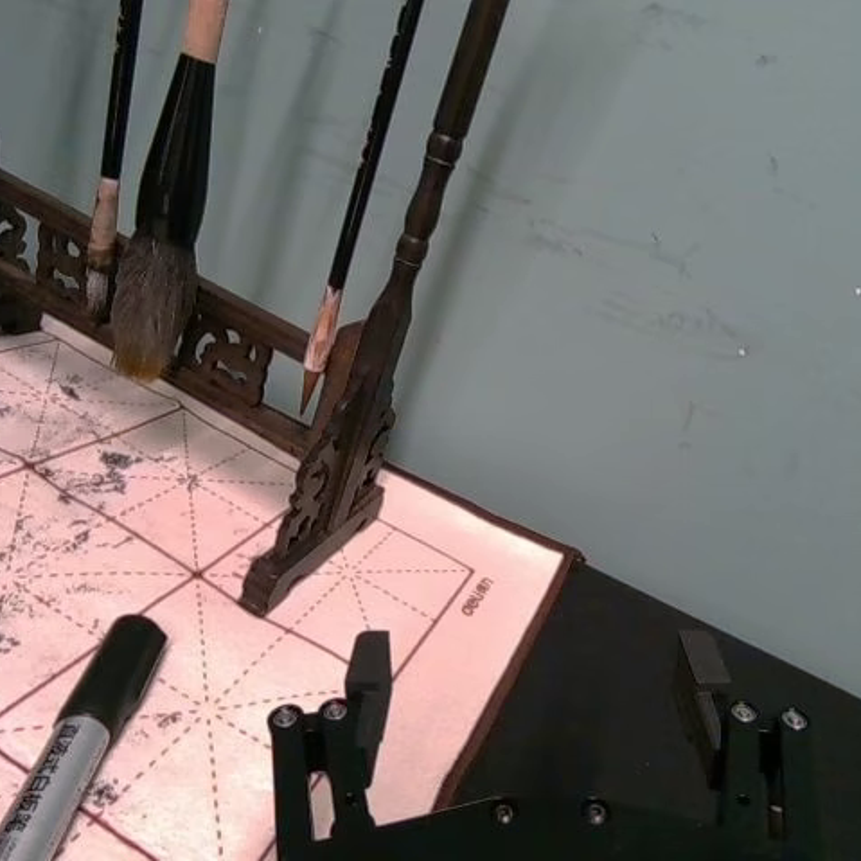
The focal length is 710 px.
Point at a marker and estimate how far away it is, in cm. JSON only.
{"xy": [106, 694], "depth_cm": 23.6}
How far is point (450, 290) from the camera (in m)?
0.410
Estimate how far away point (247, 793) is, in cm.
23.9
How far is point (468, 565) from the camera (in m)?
0.388
